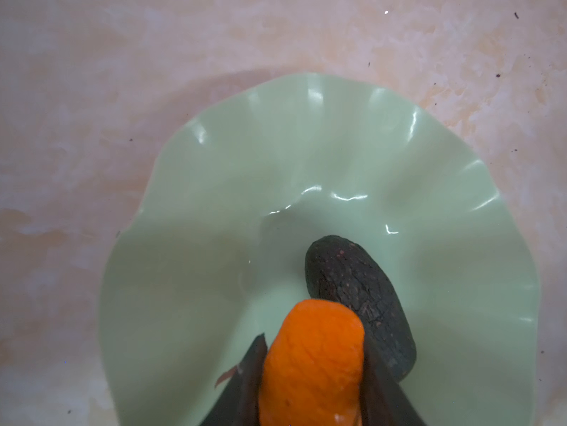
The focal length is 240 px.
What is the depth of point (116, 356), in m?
0.093
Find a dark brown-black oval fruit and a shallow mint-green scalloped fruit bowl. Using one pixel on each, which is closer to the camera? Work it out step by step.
Dark brown-black oval fruit: pixel (346, 278), depth ≈ 12.7 cm
Shallow mint-green scalloped fruit bowl: pixel (316, 156), depth ≈ 16.4 cm
Compare the depths: 12.7 < 16.4
Answer: dark brown-black oval fruit
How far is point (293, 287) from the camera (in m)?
0.169
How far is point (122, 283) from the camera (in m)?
0.102
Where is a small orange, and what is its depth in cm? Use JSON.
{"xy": [309, 394], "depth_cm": 7.2}
